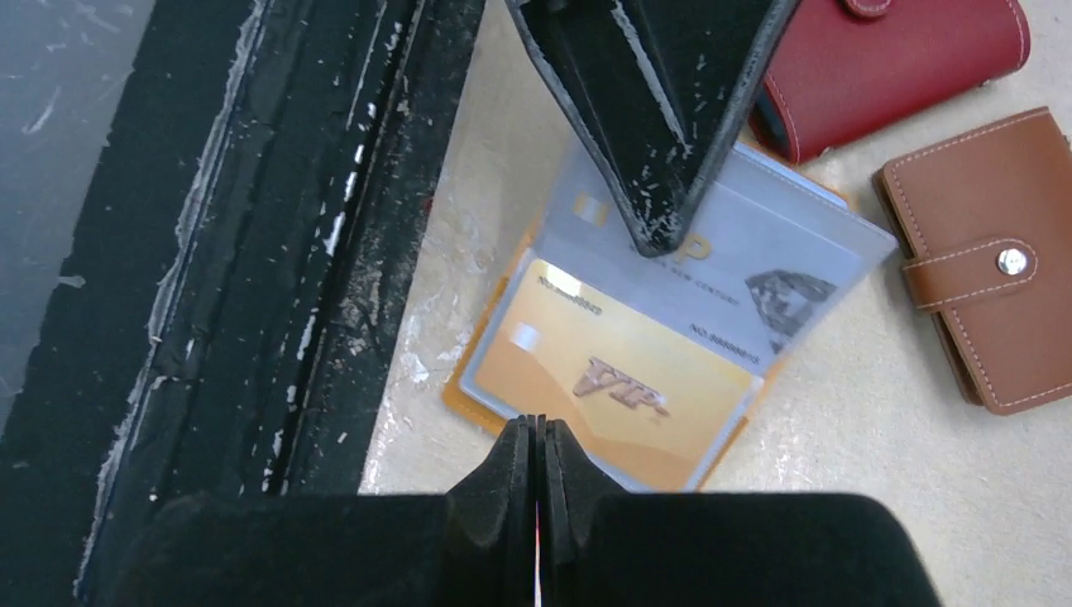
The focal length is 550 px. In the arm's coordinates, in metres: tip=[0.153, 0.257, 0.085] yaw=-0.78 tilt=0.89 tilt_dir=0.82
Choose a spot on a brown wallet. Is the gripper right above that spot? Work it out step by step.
Brown wallet: at (976, 190)
Going straight down, the gripper lands at: (544, 428)
Error right in the image ≈ 0.167 m
Error up in the image ≈ 0.089 m
Image right, in the arm's axes = (cos(yaw), sin(yaw)) = (cos(-0.78), sin(-0.78)) = (0.711, -0.703)
Image up, in the arm's axes = (-sin(yaw), cos(yaw)) = (0.703, 0.711)
Move = error right × image right + error up × image up = 0.167 × (0.711, -0.703) + 0.089 × (0.703, 0.711) = (0.181, -0.054) m
Goal = tip + move = (0.153, 0.257) + (0.181, -0.054) = (0.334, 0.203) m
Length of the move = √(0.181² + (-0.054)²) = 0.189 m
Lined up (within 0.02 m)? 0.189 ≥ 0.02, so no
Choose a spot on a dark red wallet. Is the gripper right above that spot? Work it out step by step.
Dark red wallet: at (876, 57)
Going straight down, the gripper lands at: (544, 428)
Error right in the image ≈ 0.132 m
Error up in the image ≈ 0.144 m
Image right, in the arm's axes = (cos(yaw), sin(yaw)) = (cos(-0.78), sin(-0.78)) = (0.711, -0.703)
Image up, in the arm's axes = (-sin(yaw), cos(yaw)) = (0.703, 0.711)
Move = error right × image right + error up × image up = 0.132 × (0.711, -0.703) + 0.144 × (0.703, 0.711) = (0.195, 0.010) m
Goal = tip + move = (0.153, 0.257) + (0.195, 0.010) = (0.348, 0.267) m
Length of the move = √(0.195² + 0.010²) = 0.195 m
Lined up (within 0.02 m)? 0.195 ≥ 0.02, so no
